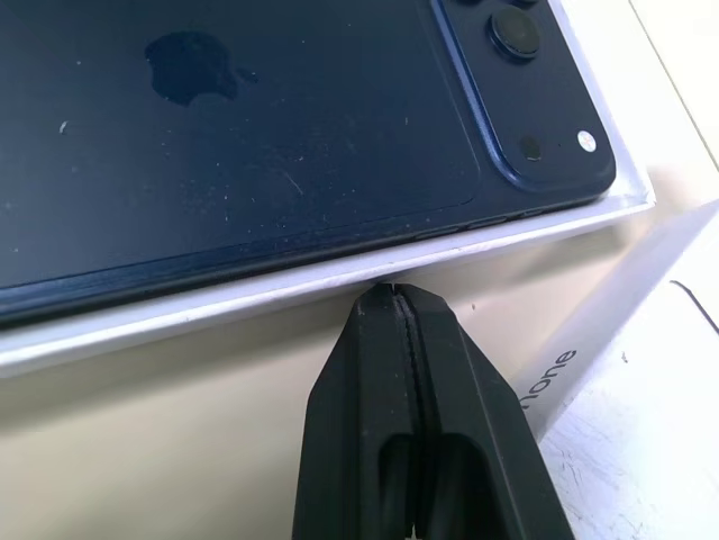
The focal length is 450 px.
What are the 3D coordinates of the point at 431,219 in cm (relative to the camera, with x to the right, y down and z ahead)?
(1.6, -1.0, 9.2)

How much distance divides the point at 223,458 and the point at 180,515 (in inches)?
0.49

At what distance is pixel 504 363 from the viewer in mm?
111

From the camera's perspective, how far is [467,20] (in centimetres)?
10.9

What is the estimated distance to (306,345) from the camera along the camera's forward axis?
94 mm

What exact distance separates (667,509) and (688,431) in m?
0.02

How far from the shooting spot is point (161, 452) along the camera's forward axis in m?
0.09

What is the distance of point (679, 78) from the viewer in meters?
0.18

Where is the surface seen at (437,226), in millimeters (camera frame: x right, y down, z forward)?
(17, -9, 92)

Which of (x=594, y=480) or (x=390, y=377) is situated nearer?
(x=390, y=377)

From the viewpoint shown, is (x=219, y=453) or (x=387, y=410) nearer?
(x=387, y=410)

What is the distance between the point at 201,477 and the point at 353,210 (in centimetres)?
6.0

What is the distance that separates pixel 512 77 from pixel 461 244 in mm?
48

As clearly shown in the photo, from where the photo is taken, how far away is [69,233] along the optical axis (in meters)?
0.07

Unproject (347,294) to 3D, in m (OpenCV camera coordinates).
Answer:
(-0.001, 0.005, 0.092)

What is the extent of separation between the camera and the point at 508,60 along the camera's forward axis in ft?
0.36

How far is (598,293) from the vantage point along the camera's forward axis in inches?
4.96

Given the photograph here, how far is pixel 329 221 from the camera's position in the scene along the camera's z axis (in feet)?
0.28

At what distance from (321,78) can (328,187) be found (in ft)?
0.08

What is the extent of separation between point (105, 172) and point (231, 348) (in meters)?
0.04
